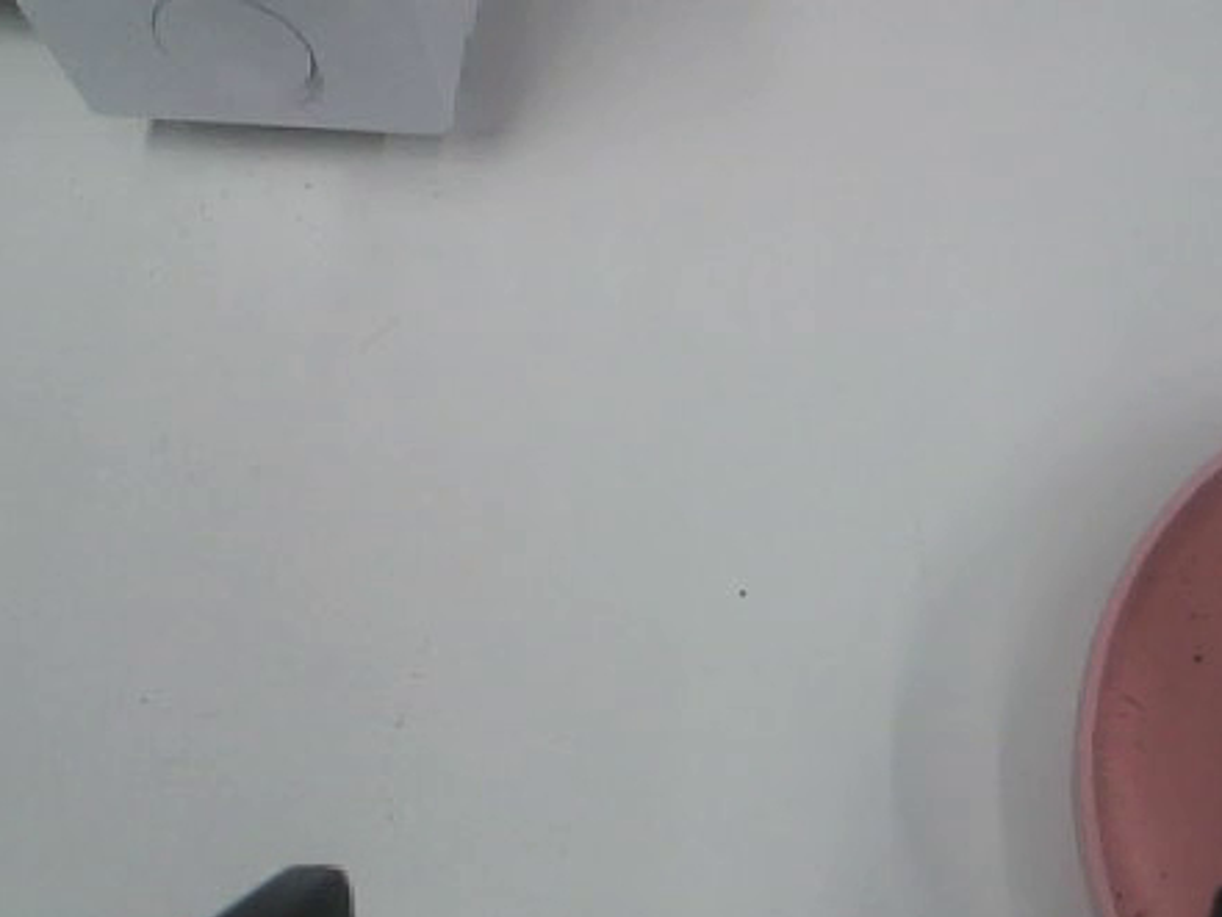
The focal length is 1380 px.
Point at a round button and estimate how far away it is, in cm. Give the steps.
Pixel: (234, 48)
Endpoints: (164, 51), (311, 51)
Size in the image = 311 - 164 = 147 px
True size: about 3.3 cm
Depth = focal length * true size / size in the image = 1380 * 3.3 / 147 = 31.0 cm
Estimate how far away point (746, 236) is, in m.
0.35
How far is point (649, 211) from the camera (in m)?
0.36
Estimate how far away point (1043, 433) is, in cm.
33.6
